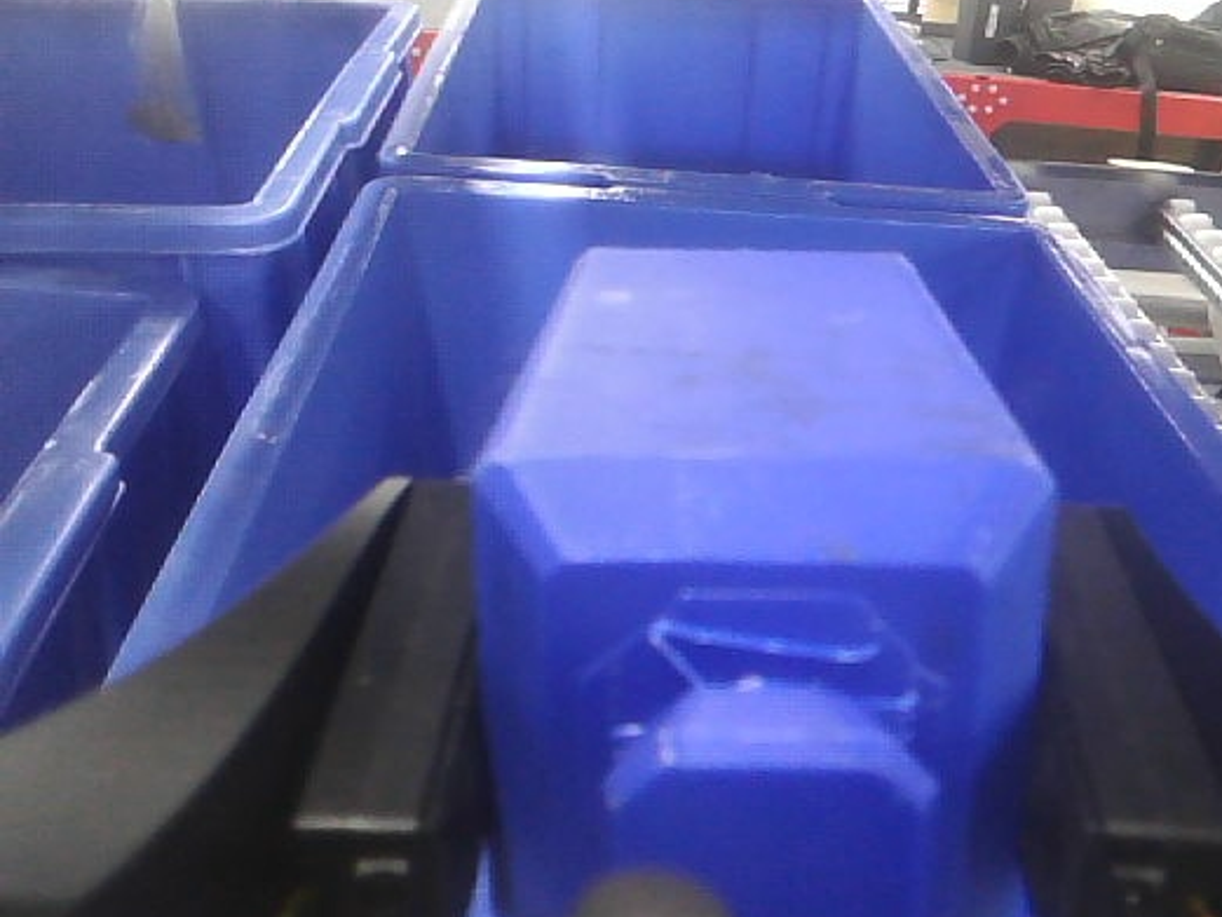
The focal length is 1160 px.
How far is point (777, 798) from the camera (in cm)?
8.1
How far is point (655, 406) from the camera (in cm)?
9.5
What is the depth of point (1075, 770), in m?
0.079
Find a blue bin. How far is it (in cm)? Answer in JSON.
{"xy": [559, 76], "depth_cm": 101.6}
